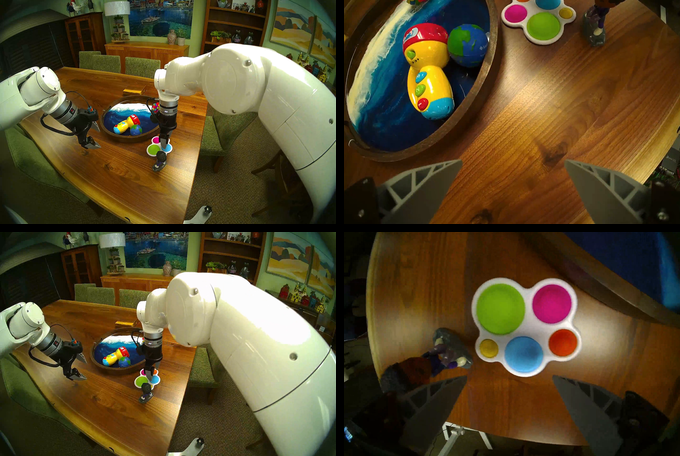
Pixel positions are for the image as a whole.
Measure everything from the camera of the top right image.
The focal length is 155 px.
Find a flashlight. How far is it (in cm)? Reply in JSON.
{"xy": [428, 71], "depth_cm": 22.0}
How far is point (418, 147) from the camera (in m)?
0.23
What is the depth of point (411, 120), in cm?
27.2
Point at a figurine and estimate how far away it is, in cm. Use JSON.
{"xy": [600, 11], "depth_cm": 21.2}
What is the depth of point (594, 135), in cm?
24.3
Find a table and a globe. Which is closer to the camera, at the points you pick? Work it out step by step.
Table: at (552, 115), depth: about 25.5 cm
Globe: at (467, 45), depth: about 20.9 cm
Comparison: 20.9 < 25.5
Closer to the camera: globe
